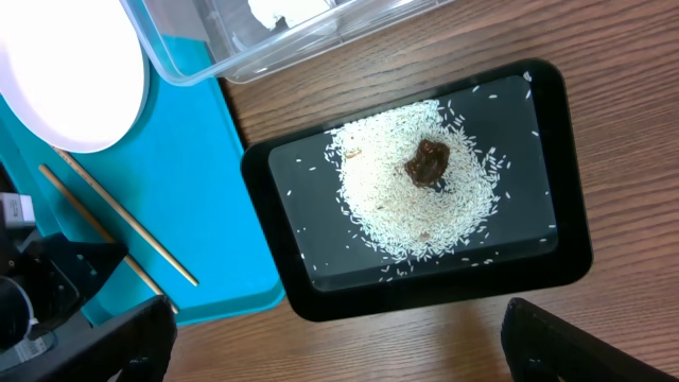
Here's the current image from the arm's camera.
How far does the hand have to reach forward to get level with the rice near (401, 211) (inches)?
About 8.8in.
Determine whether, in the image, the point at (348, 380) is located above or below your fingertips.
Below.
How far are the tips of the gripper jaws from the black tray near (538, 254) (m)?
About 0.294m.
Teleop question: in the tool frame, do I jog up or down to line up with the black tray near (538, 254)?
Down.
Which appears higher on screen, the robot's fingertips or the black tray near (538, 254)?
The black tray near (538, 254).
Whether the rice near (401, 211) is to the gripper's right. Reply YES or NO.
YES.
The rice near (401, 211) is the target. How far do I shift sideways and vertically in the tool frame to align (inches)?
2.4in to the right, 3.4in down.
